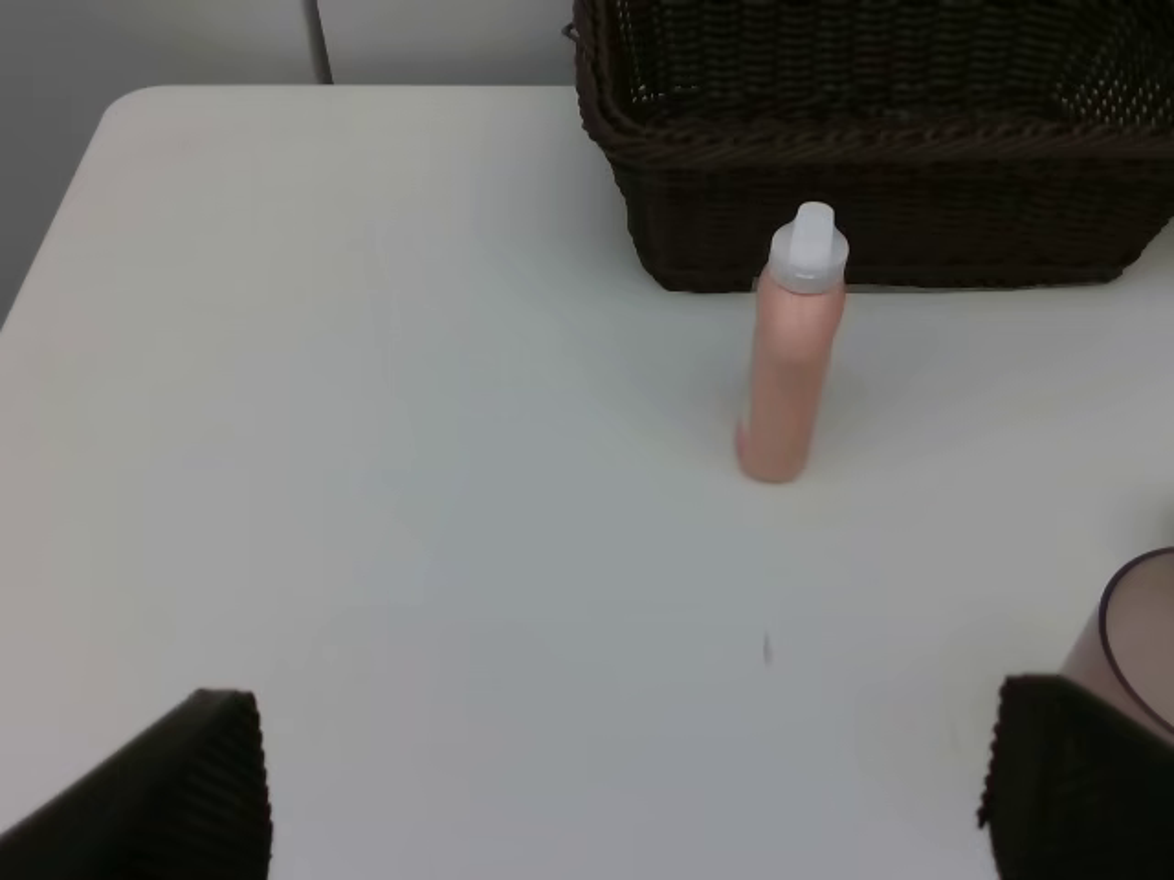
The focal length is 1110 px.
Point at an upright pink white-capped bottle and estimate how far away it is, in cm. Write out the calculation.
Pixel: (789, 358)
Endpoints: (753, 337), (831, 347)
Size in pixels = sqrt((831 - 753)**2 + (347 - 337)**2) = 79 px
Actual size ~ 2.9 cm
Depth = focal length * actual size / size in pixels = 1110 * 2.9 / 79 = 40.7 cm
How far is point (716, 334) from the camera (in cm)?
52.7
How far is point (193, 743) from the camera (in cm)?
10.4
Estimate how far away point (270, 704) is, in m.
0.399
